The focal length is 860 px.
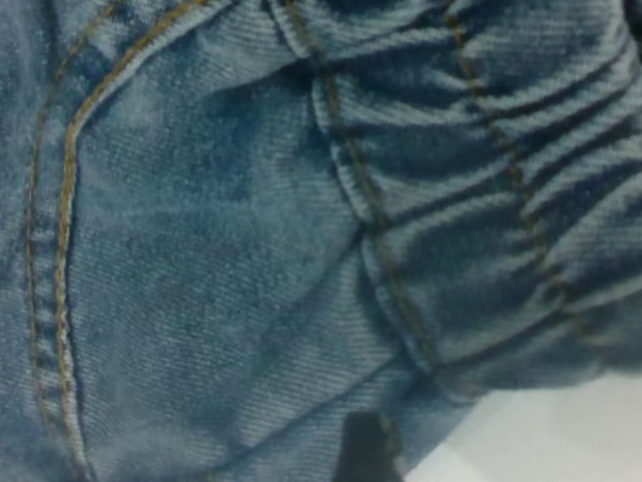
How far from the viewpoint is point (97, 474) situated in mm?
181

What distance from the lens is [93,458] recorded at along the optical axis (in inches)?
7.04

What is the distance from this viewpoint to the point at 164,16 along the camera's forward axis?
140 millimetres

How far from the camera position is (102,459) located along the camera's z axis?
178mm

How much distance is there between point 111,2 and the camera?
0.464 feet

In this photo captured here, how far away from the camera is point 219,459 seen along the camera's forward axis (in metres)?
0.171
